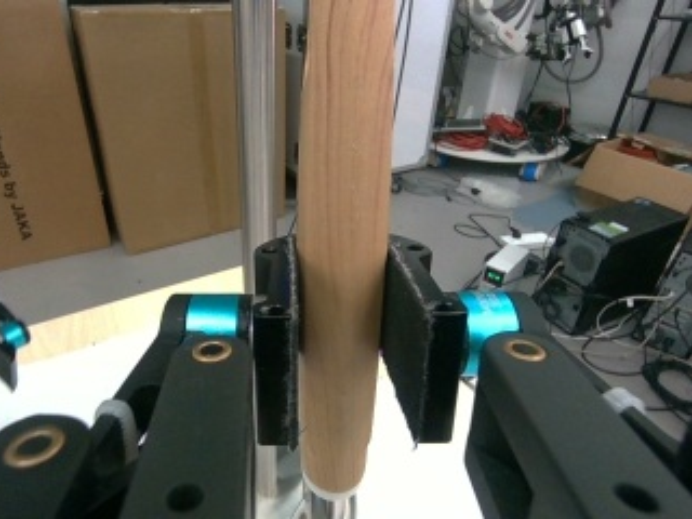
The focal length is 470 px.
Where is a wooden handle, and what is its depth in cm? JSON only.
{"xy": [344, 117], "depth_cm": 8.3}
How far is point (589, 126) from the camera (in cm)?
289.5
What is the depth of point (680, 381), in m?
1.334
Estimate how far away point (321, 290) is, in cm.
9.4
